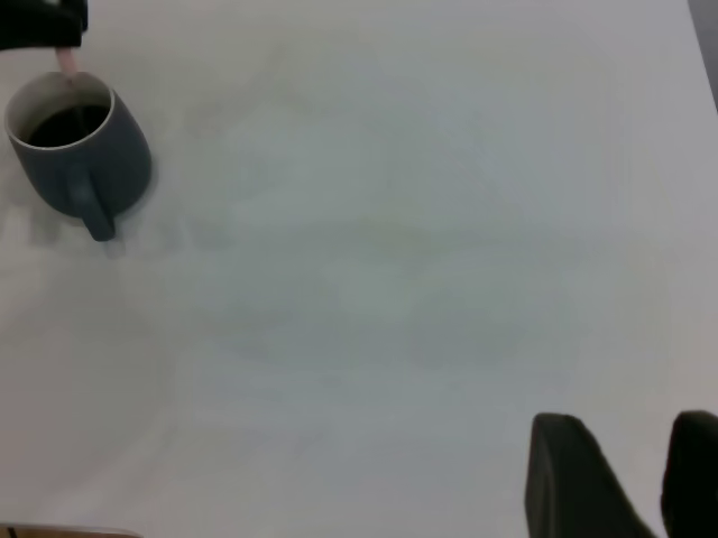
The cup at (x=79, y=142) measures 9.1 cm across.
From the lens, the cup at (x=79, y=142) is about 49.1 cm away.
